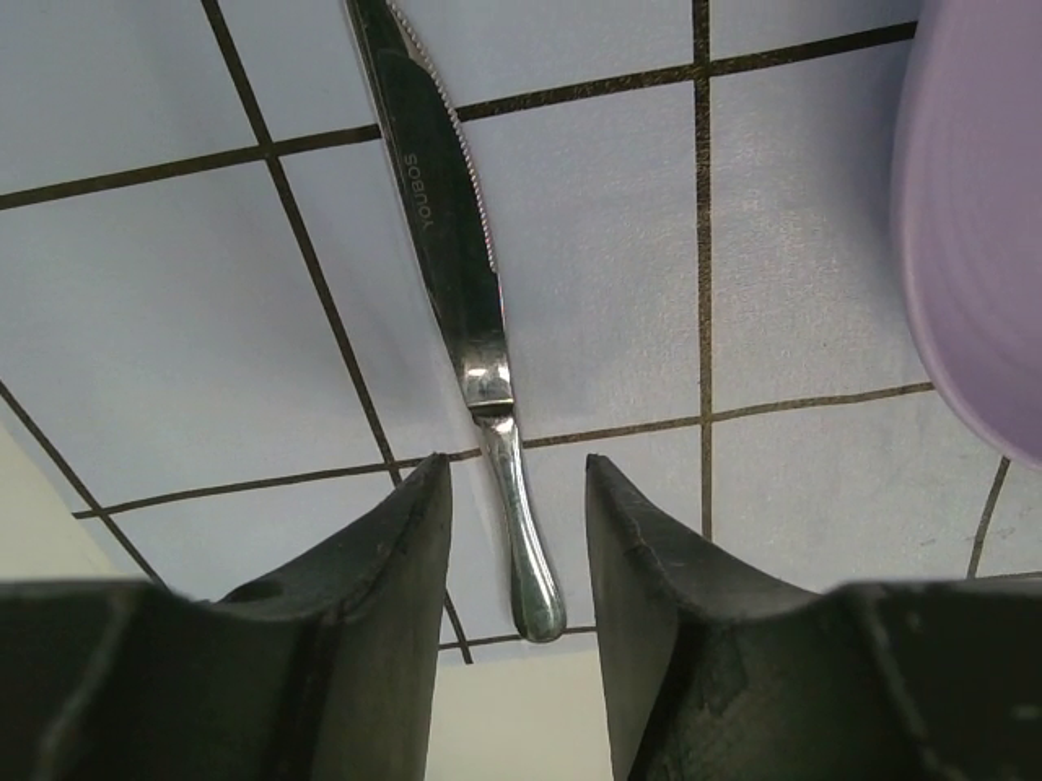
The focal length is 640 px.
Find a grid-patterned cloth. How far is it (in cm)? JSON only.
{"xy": [225, 375], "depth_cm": 15.1}
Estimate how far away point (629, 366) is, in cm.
15.2
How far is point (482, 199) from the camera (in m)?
0.13
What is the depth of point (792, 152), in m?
0.12
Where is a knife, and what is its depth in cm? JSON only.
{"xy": [420, 129], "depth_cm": 11.9}
